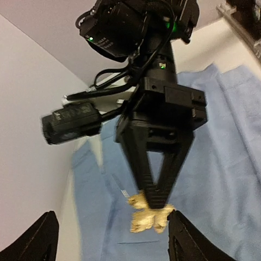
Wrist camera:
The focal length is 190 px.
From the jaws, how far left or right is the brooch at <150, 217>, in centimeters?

Relative to the jaws, the side-to-side position of the brooch at <150, 217> is 3.4 centimeters to the right.

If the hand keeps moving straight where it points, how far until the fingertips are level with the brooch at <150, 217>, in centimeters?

The approach-axis offset between the TCP and the brooch at <150, 217> is 4.0 centimeters.

